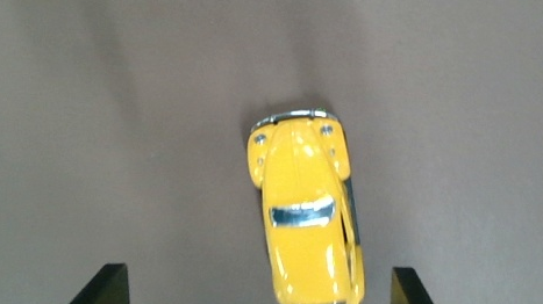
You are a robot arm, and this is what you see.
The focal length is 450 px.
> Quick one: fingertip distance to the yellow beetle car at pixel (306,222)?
41 millimetres
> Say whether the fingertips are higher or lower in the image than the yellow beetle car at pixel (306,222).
lower
